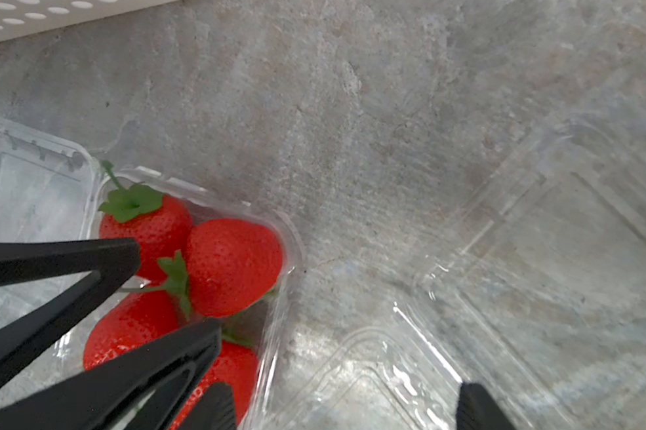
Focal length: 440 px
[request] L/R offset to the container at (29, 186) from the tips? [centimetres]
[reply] Left 18.5 cm.
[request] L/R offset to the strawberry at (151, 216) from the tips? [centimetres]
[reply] Left 8.7 cm.
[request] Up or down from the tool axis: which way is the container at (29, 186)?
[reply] Down.
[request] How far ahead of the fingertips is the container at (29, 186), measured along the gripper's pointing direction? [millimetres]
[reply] 152 mm.
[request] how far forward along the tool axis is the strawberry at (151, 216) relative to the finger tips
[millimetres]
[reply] 95 mm.
